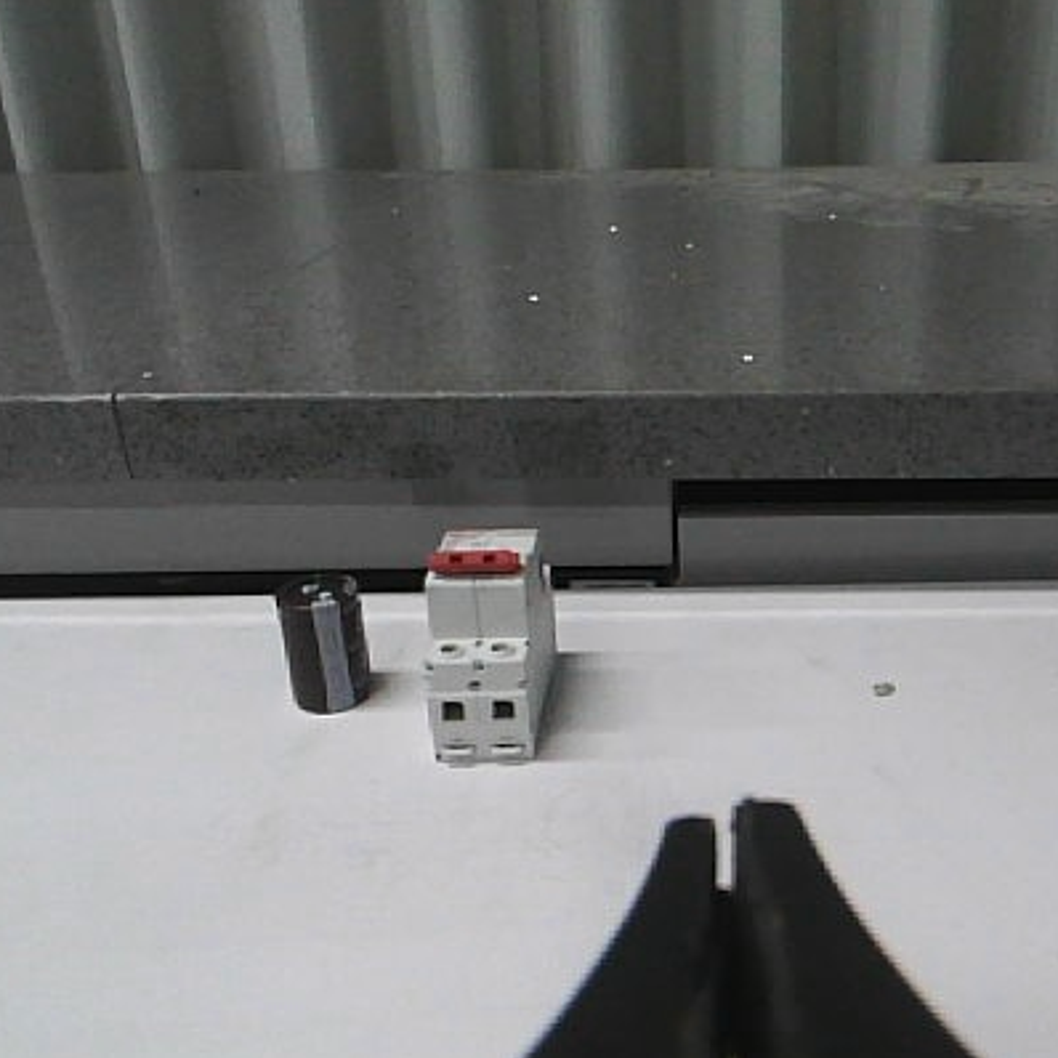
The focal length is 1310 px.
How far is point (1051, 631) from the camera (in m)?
0.54
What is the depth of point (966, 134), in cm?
108.7
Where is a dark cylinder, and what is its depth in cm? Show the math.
Position in the image: (320, 612)
Edge pixels: (313, 578), (338, 711)
Size in pixels = sqrt((338 - 313)**2 + (711 - 578)**2) = 135 px
True size ~ 5.0 cm
Distance from the camera = focal length * true size / size in pixels = 1310 * 5.0 / 135 = 48.5 cm
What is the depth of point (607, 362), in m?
0.58
